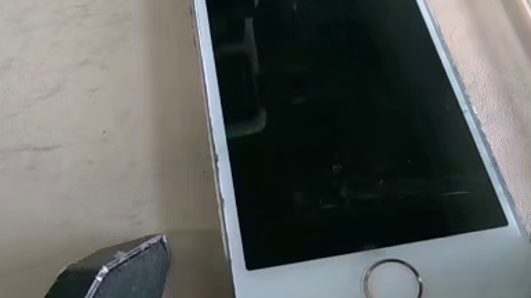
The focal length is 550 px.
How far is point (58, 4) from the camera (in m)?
0.138
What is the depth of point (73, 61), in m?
0.129
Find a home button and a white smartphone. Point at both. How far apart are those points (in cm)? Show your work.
Home button: at (393, 283), depth: about 9.5 cm
White smartphone: at (368, 220), depth: about 10.1 cm
Difference across the image: about 1.2 cm
Depth difference = 10.1 - 9.5 = 0.6 cm
Straight-line distance = sqrt(difference across the image^2 + depth difference^2) = sqrt(1.2^2 + 0.6^2) = 1.3 cm
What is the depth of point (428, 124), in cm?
11.1
